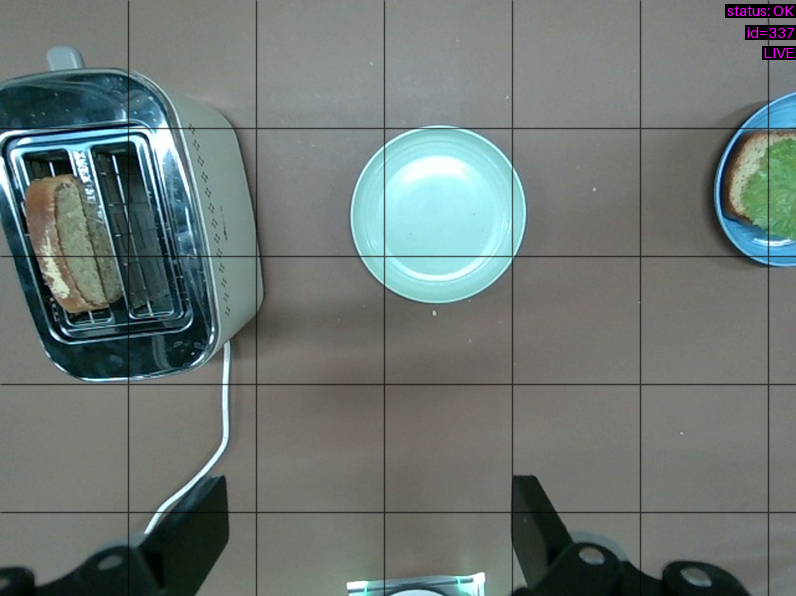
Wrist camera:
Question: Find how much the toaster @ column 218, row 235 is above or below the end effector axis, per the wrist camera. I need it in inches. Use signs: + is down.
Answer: -3.9

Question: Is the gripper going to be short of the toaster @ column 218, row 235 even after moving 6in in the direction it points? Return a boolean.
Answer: true

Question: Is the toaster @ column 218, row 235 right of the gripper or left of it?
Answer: left

